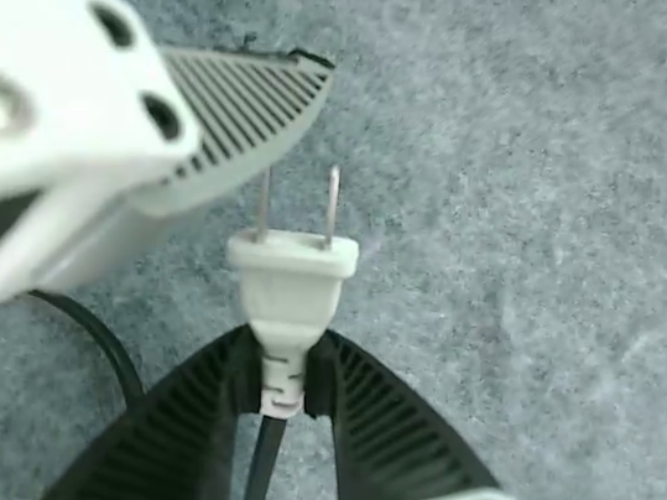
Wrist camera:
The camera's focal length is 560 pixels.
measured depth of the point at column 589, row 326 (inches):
8
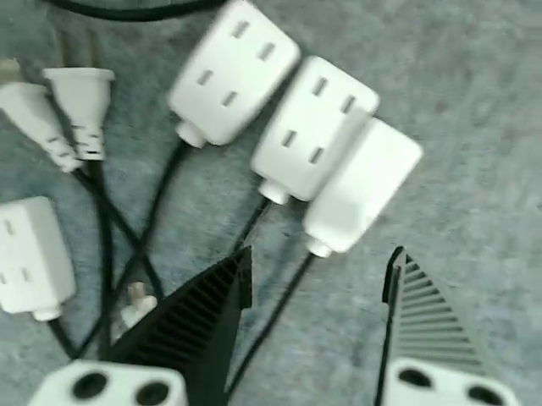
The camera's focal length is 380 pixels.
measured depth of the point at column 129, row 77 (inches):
7
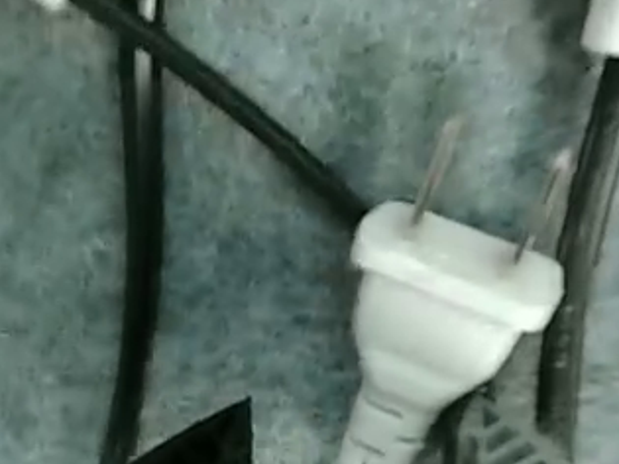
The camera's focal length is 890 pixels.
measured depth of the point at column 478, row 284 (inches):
4
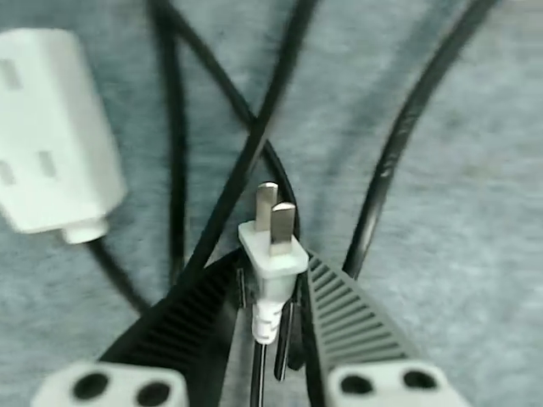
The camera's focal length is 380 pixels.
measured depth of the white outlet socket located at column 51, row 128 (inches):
4
